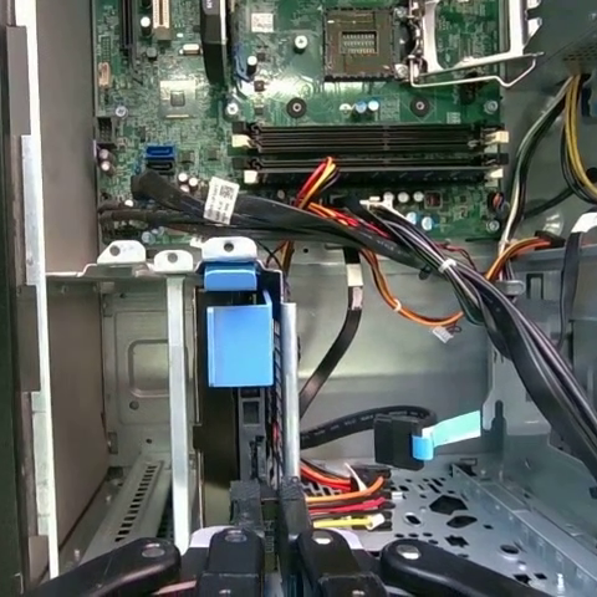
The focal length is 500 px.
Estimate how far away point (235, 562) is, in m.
0.099
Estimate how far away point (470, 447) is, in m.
0.320
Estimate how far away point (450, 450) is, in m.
0.322
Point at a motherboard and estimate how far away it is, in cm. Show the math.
Location: (243, 92)
Endpoints: (96, 120), (499, 120)
Span in the image = 499 − 96 = 403 px
True span ≈ 24.1 cm
Depth = focal length × true span / span in the image = 500 × 24.1 / 403 = 29.9 cm
